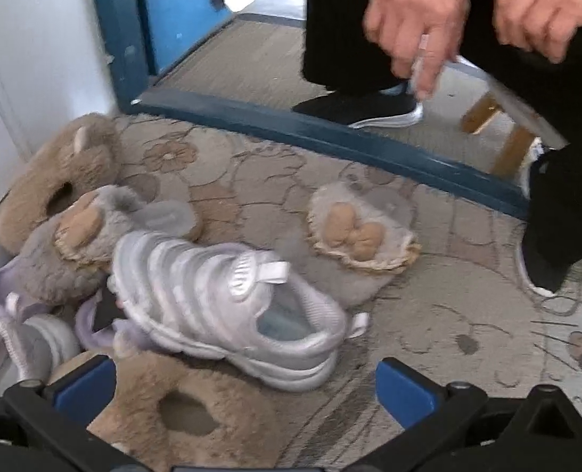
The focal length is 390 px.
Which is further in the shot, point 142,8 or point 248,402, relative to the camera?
point 142,8

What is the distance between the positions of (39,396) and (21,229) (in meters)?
0.434

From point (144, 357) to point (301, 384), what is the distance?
0.524ft

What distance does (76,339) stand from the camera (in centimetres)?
37.3

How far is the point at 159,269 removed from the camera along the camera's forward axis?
336mm

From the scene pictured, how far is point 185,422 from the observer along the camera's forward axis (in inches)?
12.17

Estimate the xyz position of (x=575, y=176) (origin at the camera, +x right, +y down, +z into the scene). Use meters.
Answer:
(0.378, -0.085, 0.424)

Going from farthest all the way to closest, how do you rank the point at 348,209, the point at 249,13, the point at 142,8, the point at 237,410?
the point at 249,13, the point at 142,8, the point at 348,209, the point at 237,410

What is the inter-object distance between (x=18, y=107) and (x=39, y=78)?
0.187 ft

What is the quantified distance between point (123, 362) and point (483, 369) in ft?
1.340

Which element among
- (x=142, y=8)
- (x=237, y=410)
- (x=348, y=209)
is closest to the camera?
(x=237, y=410)

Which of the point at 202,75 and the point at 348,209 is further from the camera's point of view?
the point at 202,75

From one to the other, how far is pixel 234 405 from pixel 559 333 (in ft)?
1.546

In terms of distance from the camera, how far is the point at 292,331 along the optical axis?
346mm

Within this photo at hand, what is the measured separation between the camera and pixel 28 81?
0.420 metres

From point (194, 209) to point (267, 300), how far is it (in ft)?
0.900

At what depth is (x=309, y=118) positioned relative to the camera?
69.0 centimetres

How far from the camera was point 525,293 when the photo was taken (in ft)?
1.671

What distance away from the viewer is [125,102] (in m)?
0.673

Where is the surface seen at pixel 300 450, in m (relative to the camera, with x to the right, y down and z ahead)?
(0.014, 0.217, 0.364)

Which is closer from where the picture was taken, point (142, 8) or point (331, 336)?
point (331, 336)

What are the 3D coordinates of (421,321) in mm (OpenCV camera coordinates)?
(164, 103, 469)

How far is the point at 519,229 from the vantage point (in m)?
0.587
